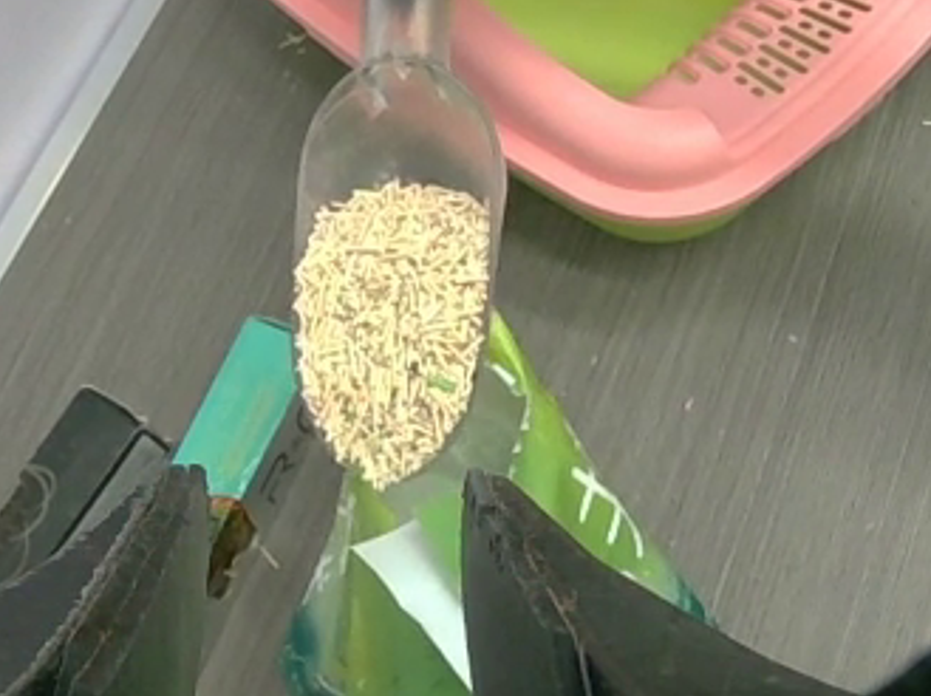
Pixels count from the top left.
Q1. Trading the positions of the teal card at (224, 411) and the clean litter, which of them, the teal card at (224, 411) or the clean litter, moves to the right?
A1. The teal card

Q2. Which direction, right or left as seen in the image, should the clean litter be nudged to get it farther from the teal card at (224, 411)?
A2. Right

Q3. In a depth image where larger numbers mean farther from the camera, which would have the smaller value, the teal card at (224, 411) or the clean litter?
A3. The clean litter

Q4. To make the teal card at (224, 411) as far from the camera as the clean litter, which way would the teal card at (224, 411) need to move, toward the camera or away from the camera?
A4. Toward the camera

